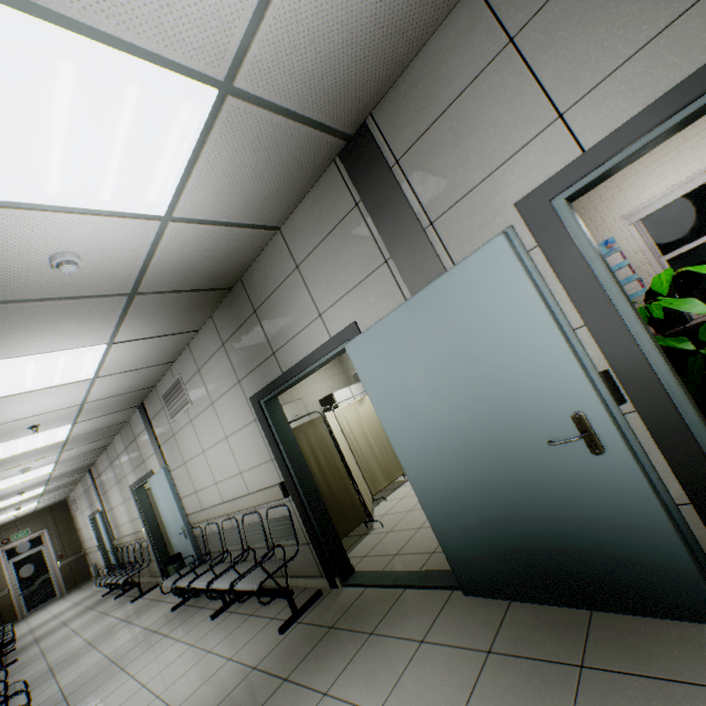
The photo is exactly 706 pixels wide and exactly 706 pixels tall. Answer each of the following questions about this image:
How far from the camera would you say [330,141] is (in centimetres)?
245

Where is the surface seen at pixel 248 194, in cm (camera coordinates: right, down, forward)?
(-76, -115, 257)

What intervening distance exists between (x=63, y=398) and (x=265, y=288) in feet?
10.8

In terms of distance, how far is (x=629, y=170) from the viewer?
17.5 ft

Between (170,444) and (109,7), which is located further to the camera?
(170,444)

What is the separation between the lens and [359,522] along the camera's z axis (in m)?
4.71

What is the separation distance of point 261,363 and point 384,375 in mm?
1678

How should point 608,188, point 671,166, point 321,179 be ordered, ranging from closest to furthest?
point 321,179, point 671,166, point 608,188

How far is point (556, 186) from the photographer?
5.87ft

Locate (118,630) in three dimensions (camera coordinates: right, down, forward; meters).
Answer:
(-3.82, 4.52, 5.75)

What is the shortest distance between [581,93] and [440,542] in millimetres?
2805

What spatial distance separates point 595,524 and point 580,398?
68 cm

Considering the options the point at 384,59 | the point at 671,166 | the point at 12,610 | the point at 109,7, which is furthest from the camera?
the point at 12,610

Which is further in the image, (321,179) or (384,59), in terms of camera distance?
(321,179)

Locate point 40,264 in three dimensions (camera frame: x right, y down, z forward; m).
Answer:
(-2.03, -0.58, 2.30)

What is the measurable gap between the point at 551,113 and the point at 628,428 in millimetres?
1590

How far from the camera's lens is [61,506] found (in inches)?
552

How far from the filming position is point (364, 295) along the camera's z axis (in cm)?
272

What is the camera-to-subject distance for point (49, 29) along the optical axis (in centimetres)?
129

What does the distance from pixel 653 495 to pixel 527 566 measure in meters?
0.89

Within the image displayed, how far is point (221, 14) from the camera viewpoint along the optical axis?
58.4 inches

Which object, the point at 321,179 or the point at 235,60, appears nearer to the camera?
the point at 235,60

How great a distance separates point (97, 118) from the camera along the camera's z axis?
164 cm
